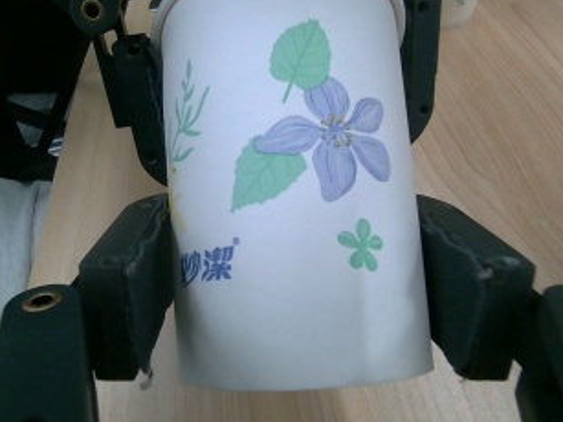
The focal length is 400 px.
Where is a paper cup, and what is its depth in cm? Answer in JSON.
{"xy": [301, 312], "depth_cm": 6.7}
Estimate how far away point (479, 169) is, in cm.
21.6
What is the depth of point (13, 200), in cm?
31.0
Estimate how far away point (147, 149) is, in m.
0.12
